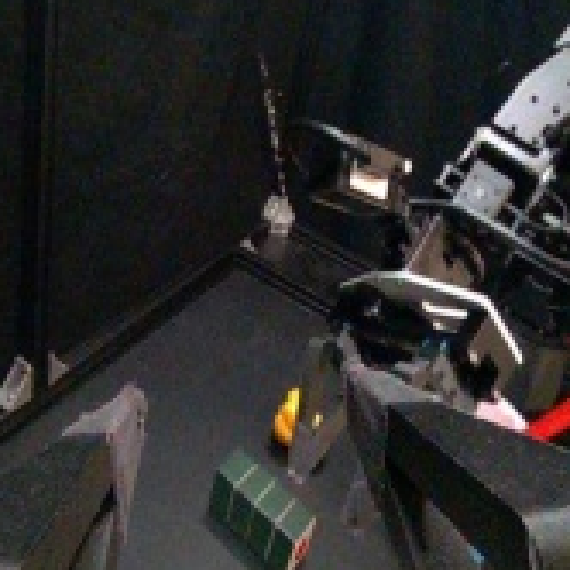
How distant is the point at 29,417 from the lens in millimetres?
522

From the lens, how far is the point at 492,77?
911 millimetres

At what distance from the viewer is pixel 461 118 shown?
0.943 meters

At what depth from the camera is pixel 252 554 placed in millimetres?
491

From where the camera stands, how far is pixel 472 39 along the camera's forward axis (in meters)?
0.910

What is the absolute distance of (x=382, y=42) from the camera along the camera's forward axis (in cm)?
96.1

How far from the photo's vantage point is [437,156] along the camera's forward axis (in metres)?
0.972

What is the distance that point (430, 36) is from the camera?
3.055ft

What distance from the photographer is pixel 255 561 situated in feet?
1.594
